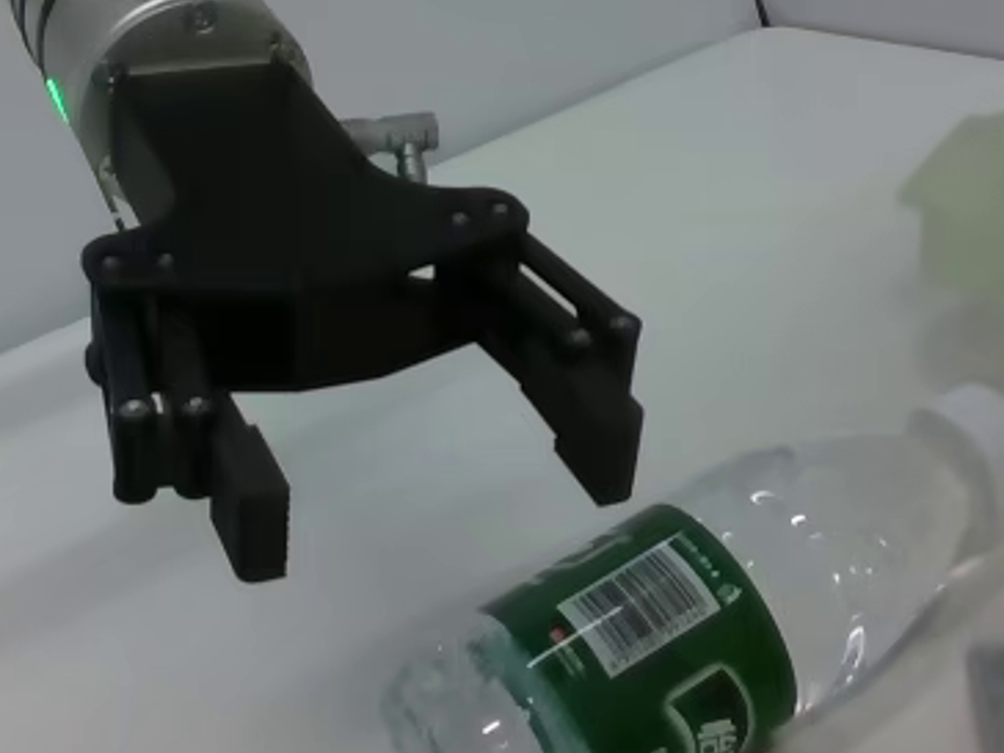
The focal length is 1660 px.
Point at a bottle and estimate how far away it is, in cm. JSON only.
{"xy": [726, 610], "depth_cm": 37.8}
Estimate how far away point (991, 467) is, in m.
0.423
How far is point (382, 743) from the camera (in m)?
0.465
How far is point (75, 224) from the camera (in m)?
0.913
